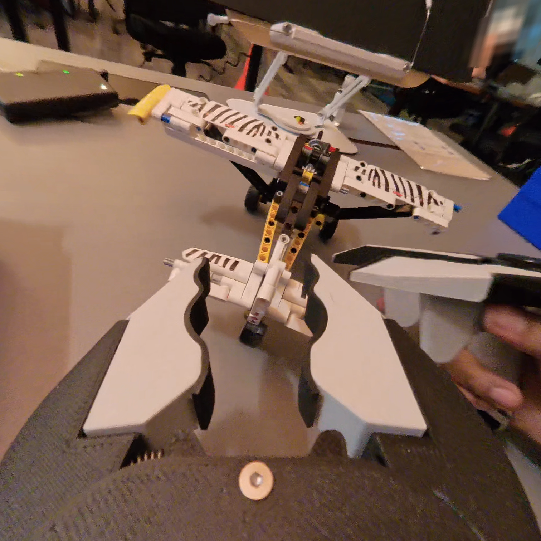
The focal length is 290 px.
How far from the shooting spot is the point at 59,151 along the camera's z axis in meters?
0.307

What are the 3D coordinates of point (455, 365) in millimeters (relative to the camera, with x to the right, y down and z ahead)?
(119, 63, 187)

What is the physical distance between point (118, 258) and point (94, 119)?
250 millimetres

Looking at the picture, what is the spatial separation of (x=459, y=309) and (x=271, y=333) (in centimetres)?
12.6

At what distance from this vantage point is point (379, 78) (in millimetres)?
445

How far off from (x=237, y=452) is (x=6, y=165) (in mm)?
326

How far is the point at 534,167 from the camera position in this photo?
2331mm

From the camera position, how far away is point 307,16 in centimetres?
37.6

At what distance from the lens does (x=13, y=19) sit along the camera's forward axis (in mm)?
1393

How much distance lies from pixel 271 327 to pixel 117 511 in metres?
0.189

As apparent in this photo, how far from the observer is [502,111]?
7.697 feet

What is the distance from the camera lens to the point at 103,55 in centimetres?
248.3

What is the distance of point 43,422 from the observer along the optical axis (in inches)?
2.34

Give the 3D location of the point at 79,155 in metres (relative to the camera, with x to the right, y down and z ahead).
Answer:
(-0.208, -0.123, 0.313)

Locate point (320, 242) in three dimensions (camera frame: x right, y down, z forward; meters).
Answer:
(0.055, -0.029, 0.329)

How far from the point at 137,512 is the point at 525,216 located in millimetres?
647

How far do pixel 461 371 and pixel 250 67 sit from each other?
84.72 inches

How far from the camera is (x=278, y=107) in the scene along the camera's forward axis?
60.5cm
